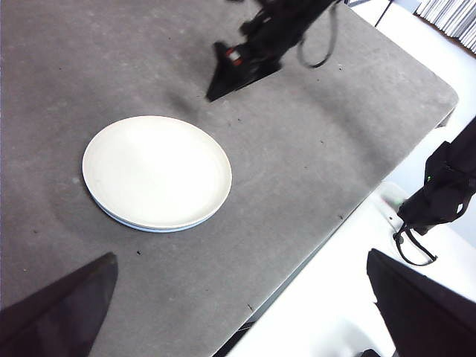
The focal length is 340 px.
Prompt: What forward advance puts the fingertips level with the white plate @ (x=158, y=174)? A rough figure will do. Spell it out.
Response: thirty-seven centimetres

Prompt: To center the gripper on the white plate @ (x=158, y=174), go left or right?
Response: left

